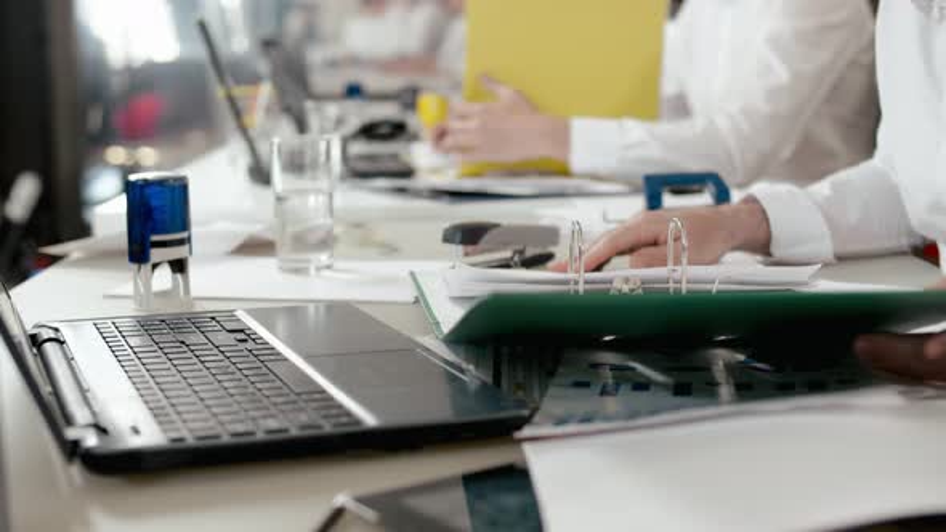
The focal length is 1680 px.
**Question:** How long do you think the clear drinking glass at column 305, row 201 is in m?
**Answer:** 0.14 m

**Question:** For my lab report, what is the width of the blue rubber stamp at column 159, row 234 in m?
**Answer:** 0.05 m

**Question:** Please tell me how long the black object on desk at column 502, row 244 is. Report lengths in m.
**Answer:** 0.11 m

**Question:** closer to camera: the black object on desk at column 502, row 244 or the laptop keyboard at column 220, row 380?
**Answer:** the laptop keyboard

